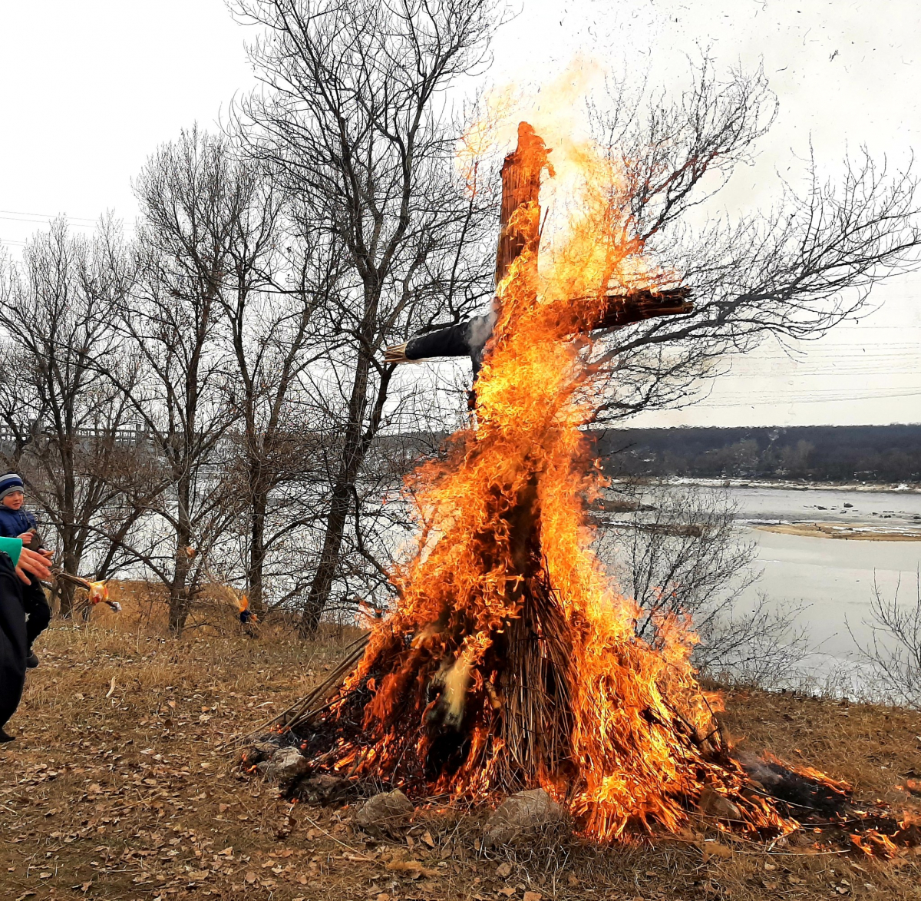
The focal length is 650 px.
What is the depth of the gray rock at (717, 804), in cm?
415.2
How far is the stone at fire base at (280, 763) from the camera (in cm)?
469.1
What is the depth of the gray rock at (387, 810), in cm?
409.8
